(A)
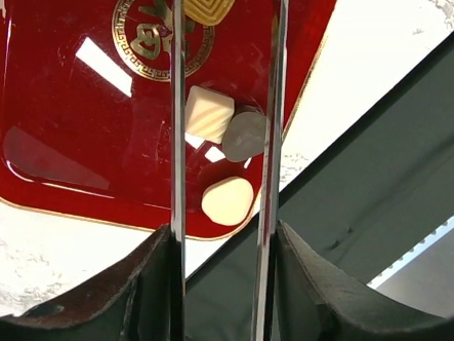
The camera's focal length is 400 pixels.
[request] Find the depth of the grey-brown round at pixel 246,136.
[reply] 23.5 centimeters
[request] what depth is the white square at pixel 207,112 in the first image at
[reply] 22.9 centimeters
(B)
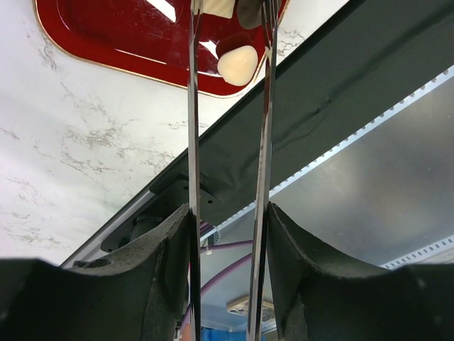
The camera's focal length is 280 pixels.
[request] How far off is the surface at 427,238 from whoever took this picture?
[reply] 49.2 centimeters
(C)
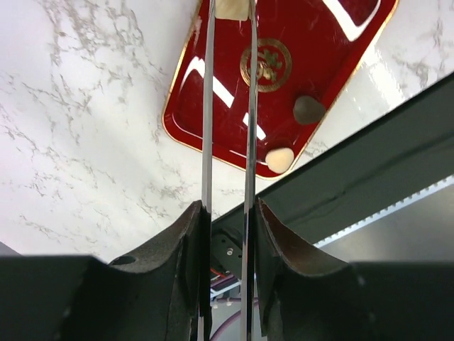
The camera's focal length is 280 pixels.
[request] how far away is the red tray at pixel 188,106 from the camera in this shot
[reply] 33.1 centimeters
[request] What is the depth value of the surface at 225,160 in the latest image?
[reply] 34.3 centimeters
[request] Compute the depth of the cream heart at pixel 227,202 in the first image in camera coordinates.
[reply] 25.6 centimeters
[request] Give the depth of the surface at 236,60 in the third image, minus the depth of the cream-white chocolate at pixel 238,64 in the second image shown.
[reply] 7.1 centimeters
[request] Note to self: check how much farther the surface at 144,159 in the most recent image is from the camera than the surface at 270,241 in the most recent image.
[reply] 28.5 centimeters
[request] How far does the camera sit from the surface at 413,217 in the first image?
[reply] 30.6 centimeters
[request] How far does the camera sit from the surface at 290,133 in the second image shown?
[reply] 30.3 centimeters
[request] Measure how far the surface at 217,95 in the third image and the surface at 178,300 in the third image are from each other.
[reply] 27.7 centimeters
